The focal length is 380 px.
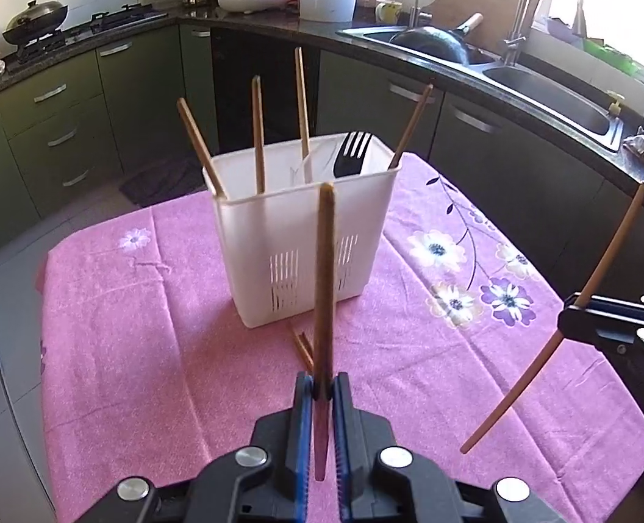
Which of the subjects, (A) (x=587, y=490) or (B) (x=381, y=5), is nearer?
(A) (x=587, y=490)

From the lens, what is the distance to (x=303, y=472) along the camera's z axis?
74mm

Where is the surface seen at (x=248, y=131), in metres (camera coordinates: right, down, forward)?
(-0.296, -0.534, 1.447)

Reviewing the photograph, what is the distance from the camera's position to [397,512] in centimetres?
6.4

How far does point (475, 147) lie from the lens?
0.791 m

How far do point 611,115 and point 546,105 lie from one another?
0.215 meters

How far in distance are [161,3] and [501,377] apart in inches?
87.60

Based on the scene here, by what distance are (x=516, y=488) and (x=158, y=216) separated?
49.3 cm

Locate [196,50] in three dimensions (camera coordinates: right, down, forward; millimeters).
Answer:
(-537, -927, 1378)

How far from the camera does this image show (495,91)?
2.322ft

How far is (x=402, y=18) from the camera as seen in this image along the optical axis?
1.172m

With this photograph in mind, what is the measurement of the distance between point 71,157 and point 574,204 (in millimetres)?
1825

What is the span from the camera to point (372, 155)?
1.027 feet

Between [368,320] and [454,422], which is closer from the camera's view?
[454,422]

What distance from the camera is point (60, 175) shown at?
53.69 inches

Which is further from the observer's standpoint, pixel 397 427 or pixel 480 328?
pixel 480 328

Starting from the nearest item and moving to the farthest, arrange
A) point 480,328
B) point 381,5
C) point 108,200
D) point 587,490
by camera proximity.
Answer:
point 587,490 → point 480,328 → point 381,5 → point 108,200

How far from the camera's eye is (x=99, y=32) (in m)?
1.194

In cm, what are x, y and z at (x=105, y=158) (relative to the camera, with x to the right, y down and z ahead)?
(-101.1, -50.3, 150.9)

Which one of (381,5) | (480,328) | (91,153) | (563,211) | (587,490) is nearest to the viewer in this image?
(587,490)

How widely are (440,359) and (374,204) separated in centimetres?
16.6

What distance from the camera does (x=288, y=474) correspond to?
7.3 centimetres

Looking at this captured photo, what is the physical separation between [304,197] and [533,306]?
31.6 centimetres
